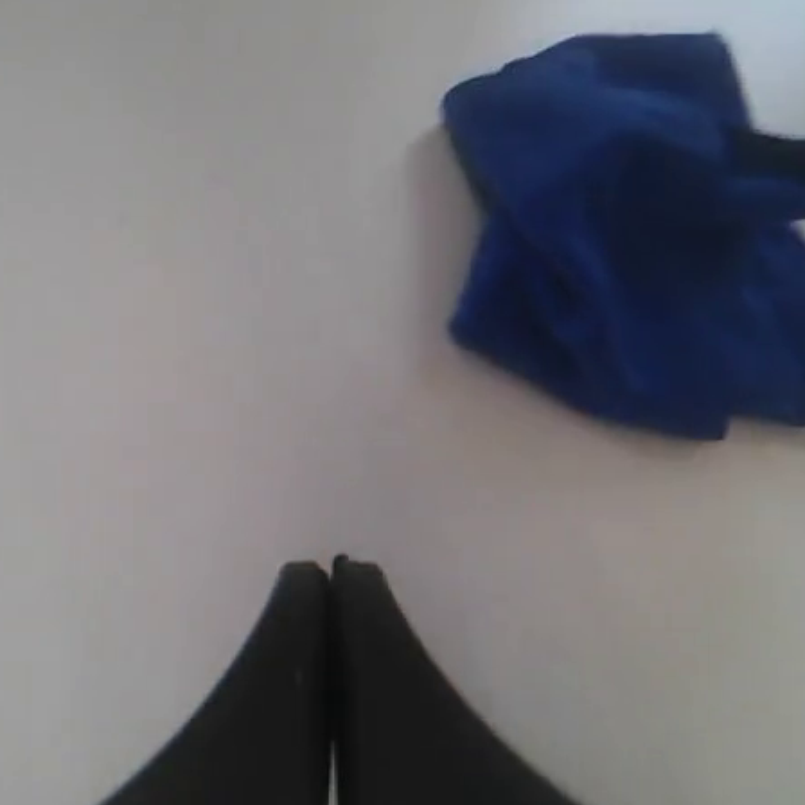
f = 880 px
Query: Should the TCP slide left or right to align with the towel at pixel (662, 236)?
Result: right
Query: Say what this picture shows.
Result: A crumpled blue cloth lies on a plain pale surface, with a dark object partly visible at the right edge and a closed black gripper pointing in from the bottom.
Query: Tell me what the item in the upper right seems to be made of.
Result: It seems to be made of soft fabric.
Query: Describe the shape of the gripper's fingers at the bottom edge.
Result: They taper upward to narrow, blunt tips that nearly meet.
